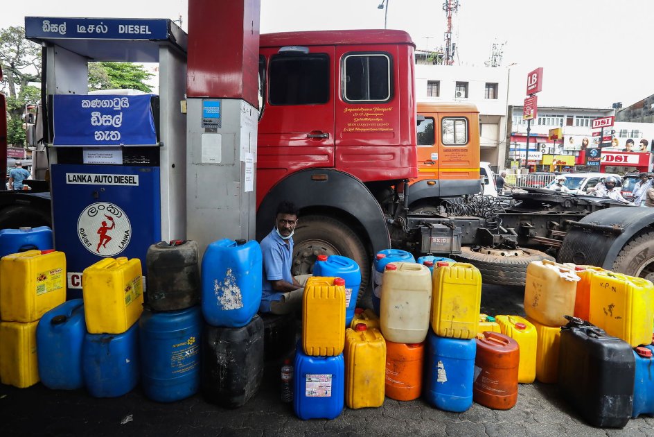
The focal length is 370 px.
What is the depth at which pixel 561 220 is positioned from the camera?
17.4 feet

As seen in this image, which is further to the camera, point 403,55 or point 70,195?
point 403,55

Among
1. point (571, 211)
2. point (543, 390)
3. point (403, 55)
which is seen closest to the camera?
point (543, 390)

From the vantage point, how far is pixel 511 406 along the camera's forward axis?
105 inches

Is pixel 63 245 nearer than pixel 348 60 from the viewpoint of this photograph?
Yes

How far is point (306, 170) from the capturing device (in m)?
3.93

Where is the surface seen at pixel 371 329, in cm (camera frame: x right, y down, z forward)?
(33, 83, 279)

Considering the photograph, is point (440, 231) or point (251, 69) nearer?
point (251, 69)

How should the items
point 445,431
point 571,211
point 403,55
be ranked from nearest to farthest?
point 445,431, point 403,55, point 571,211

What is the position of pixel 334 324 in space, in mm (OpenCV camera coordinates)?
(48, 694, 2455)

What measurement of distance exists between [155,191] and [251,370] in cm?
168

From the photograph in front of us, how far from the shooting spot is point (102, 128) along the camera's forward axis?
10.3 feet

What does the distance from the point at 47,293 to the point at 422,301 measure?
2.79 metres

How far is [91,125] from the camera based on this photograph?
10.3ft

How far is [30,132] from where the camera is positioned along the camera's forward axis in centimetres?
427

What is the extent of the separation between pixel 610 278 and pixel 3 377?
4548 millimetres

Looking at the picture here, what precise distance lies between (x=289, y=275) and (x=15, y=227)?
12.6ft

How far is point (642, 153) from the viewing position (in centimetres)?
2862

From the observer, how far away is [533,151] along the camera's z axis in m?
33.3

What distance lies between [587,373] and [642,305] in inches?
26.3

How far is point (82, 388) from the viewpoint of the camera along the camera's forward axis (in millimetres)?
2727

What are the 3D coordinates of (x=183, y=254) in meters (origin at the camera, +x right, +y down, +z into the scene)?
(-0.99, 0.25, 2.57)

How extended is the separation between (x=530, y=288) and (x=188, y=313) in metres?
2.74
